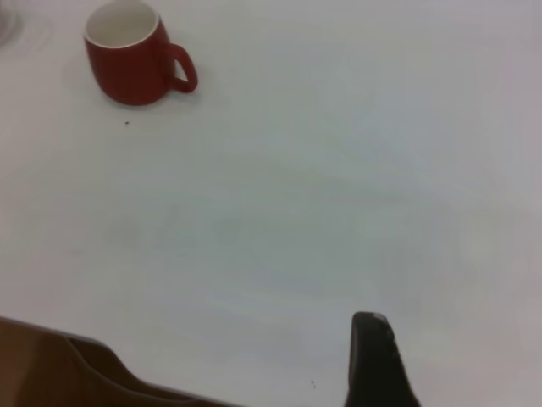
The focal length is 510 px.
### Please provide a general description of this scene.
A red mug with a pale interior stands towards the upper left of a mostly empty, light-coloured surface. A brown object is partly visible in the lower left corner, and a dark gripper part extends into view at the bottom. A small portion of another pale or clear item appears at the top left edge.

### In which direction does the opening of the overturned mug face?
The mug is upright, not overturned.

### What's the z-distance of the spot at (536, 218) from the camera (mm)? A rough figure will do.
530 millimetres from the camera.

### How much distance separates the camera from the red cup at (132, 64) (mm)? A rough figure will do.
546 millimetres from the camera.

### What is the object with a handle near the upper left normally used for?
It is normally used for drinking beverages such as coffee or tea.

